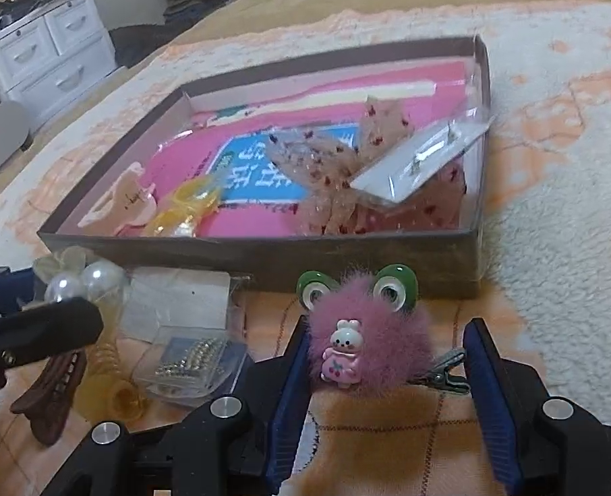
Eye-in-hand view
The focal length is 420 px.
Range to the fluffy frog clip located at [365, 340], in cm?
10.0 cm
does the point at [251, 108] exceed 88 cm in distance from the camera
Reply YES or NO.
NO
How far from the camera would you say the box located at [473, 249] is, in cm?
14.2 cm
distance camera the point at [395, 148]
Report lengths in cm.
20.0 cm
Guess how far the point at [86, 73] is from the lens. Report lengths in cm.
142.4 cm
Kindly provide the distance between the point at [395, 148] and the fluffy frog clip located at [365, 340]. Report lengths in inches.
5.0 in
